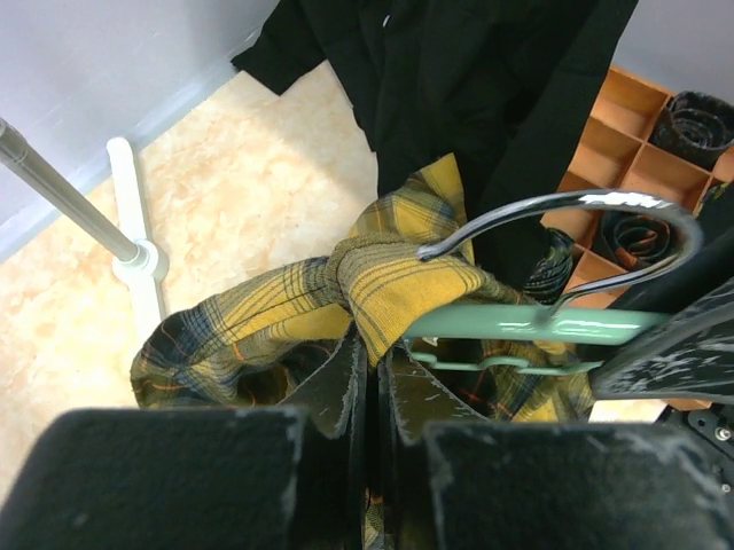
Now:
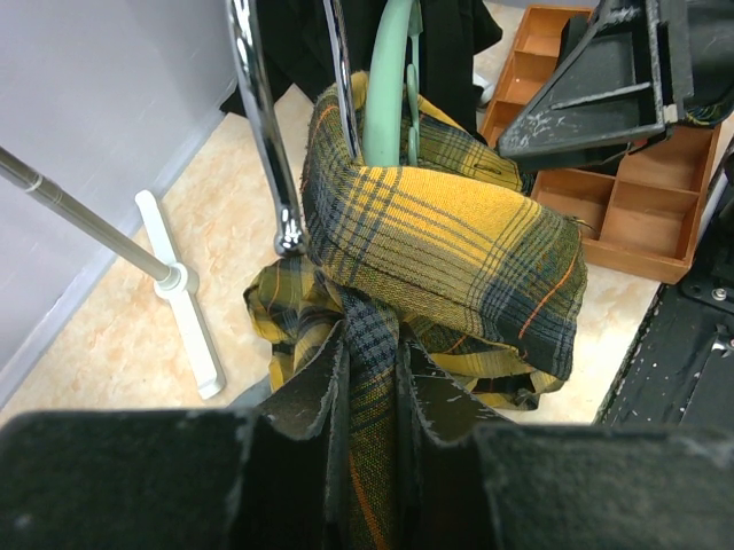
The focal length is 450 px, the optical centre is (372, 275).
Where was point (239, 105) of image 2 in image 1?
[256, 66]
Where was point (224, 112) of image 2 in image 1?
[236, 68]
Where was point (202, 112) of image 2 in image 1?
[209, 59]
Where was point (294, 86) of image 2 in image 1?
[326, 63]
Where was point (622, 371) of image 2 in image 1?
hidden
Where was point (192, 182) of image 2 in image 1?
[181, 142]
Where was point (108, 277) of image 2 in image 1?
[52, 230]
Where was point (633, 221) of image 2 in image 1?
hidden
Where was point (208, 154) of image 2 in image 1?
[207, 113]
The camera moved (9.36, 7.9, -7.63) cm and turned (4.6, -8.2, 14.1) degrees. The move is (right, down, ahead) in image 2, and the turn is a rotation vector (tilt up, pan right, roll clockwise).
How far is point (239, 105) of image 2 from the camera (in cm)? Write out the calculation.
Match in image 1: (256, 66)
Lens distortion: small
With the camera's turn undone = (256, 66) rotated by (-4.6, 8.2, -14.1) degrees = (285, 138)
Parallax in x = 285 - 239 = 46 px
Pixels from centre = 285 - 372 = -87 px
Depth = (focal length * move right - pixels from centre * move ahead) / parallax = (450 * 9.36 - (-87) * (-7.63)) / 46 = (4212 - 663.81) / 46 = 3548.19 / 46 = 77.1 cm
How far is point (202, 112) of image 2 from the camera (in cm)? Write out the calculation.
Match in image 1: (209, 59)
Lens distortion: small
With the camera's turn undone = (209, 59) rotated by (-4.6, 8.2, -14.1) degrees = (243, 145)
Parallax in x = 243 - 202 = 41 px
Pixels from centre = 243 - 372 = -129 px
Depth = (focal length * move right - pixels from centre * move ahead) / parallax = (450 * 9.36 - (-129) * (-7.63)) / 41 = (4212 - 984.27) / 41 = 3227.73 / 41 = 78.7 cm
